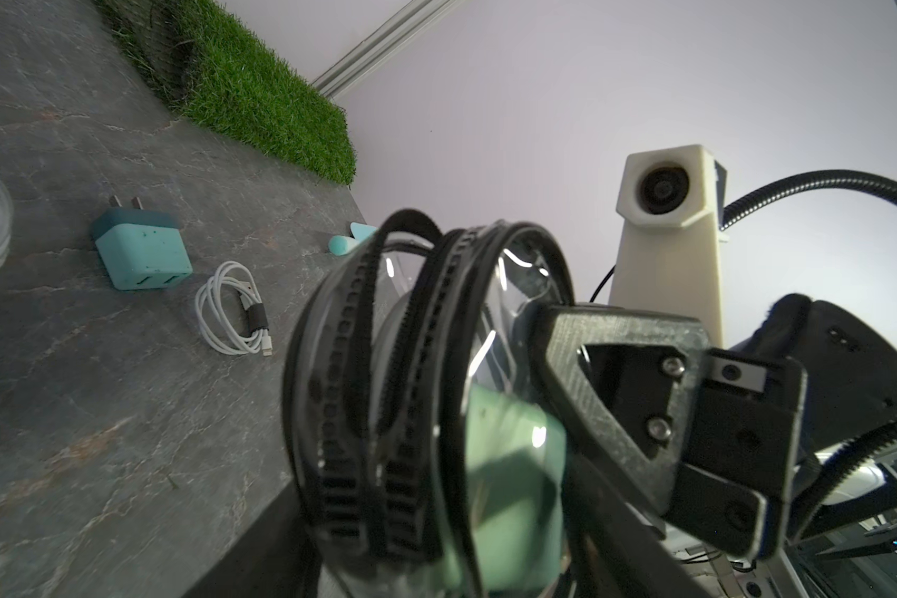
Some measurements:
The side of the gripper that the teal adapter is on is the left.
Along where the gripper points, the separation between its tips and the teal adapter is fifteen centimetres.
